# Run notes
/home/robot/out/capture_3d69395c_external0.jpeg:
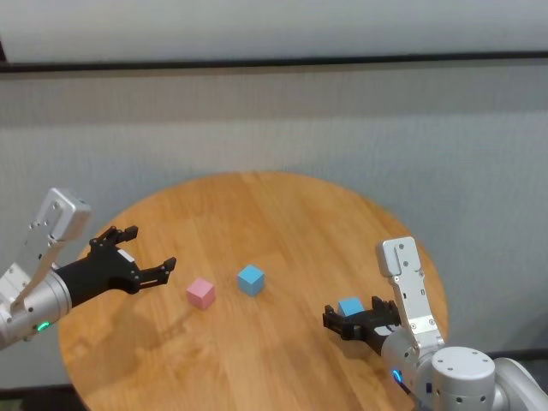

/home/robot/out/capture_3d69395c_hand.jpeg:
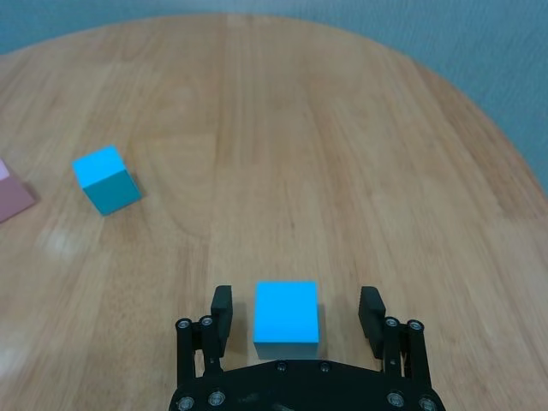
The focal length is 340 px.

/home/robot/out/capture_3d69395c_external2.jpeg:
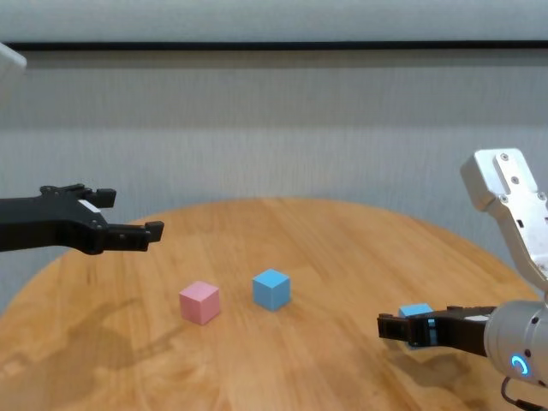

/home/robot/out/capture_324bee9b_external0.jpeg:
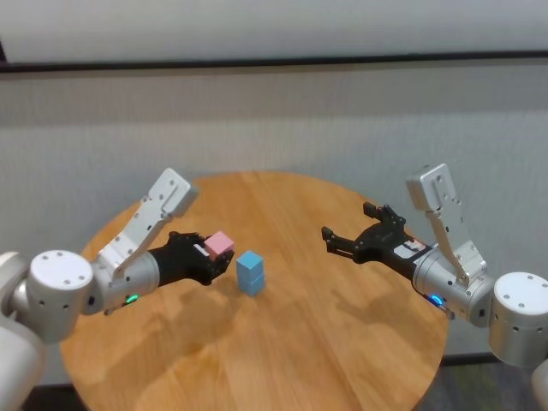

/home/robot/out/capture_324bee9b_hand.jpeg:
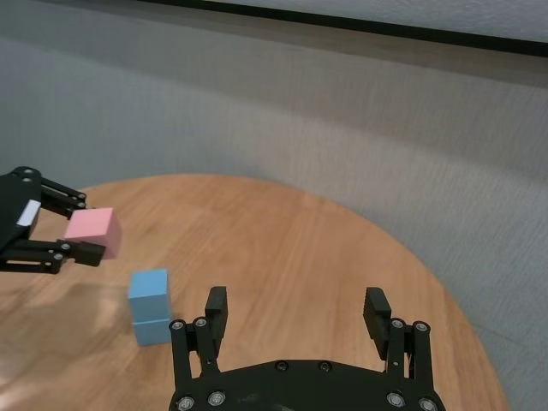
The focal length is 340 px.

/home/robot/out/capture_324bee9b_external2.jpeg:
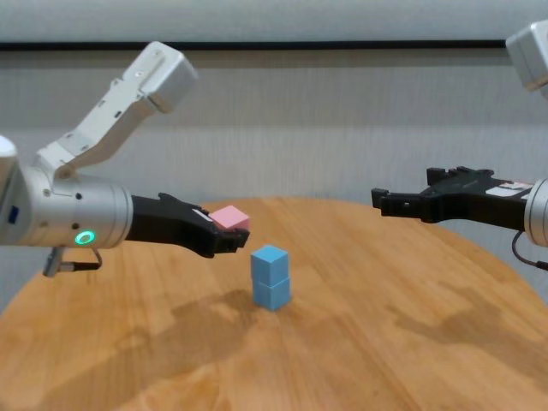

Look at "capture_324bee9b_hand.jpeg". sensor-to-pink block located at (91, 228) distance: 25.2cm
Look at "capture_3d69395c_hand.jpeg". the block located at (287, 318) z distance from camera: 15.2cm
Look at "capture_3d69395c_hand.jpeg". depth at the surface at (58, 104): 32.1cm
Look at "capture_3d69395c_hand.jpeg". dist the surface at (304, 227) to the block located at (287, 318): 7.8cm
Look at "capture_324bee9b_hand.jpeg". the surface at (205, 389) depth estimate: 9.8cm
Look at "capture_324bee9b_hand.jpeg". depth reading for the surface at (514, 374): 47.5cm
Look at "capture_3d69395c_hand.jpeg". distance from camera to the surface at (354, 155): 25.7cm
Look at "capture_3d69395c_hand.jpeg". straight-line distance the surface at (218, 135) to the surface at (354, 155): 11.1cm
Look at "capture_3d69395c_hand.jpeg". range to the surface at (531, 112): 44.9cm
